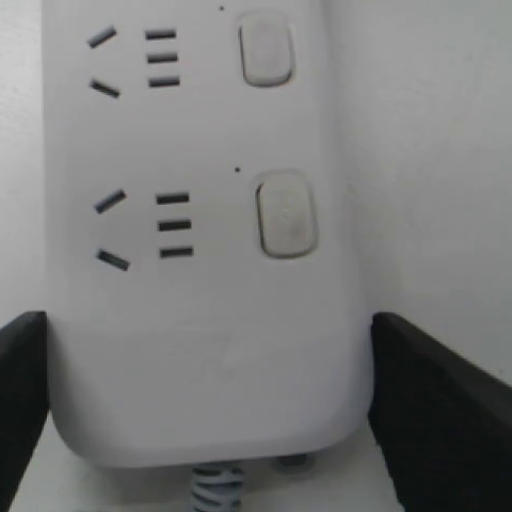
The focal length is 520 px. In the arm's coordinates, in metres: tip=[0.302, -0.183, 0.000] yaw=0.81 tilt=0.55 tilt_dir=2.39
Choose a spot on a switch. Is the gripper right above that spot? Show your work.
Switch: at (284, 196)
Where the gripper would land: (214, 372)
Gap right in the picture ≈ 0.014 m
Gap up in the picture ≈ 0.037 m
Picture right, in the arm's axes = (cos(yaw), sin(yaw)) = (cos(0.81), sin(0.81)) = (0.689, 0.724)
Picture up, in the arm's axes = (-sin(yaw), cos(yaw)) = (-0.724, 0.689)
Move = gap right × picture right + gap up × picture up = 0.014 × (0.689, 0.724) + 0.037 × (-0.724, 0.689) = (-0.017, 0.036) m
Goal = tip + move = (0.302, -0.183) + (-0.017, 0.036) = (0.285, -0.147) m
Length of the move = √((-0.017)² + 0.036²) = 0.040 m
Lined up (within 0.02 m)? 0.040 ≥ 0.02, so no
